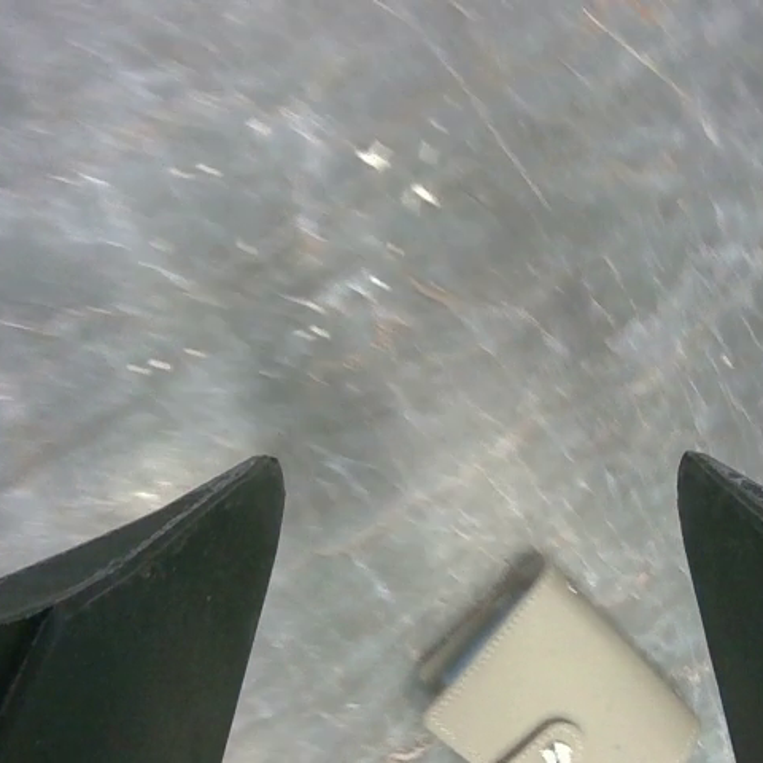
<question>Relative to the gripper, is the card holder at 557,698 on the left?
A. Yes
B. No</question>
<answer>B</answer>
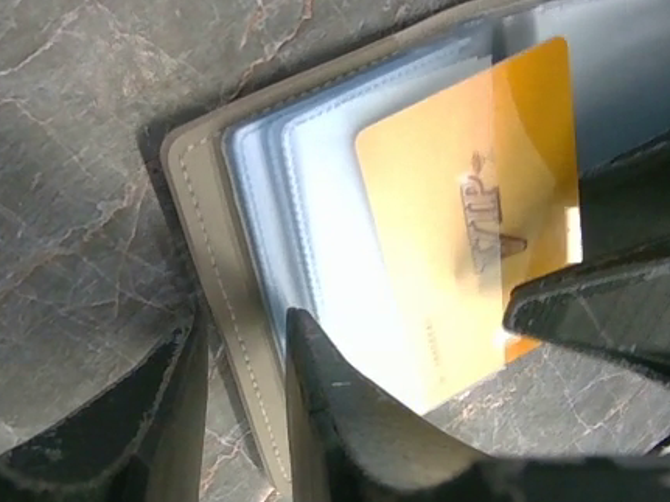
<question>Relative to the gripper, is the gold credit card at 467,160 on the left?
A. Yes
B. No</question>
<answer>B</answer>
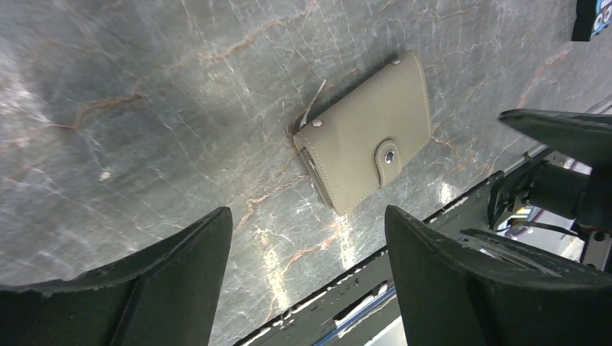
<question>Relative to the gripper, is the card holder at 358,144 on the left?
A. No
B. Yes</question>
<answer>A</answer>
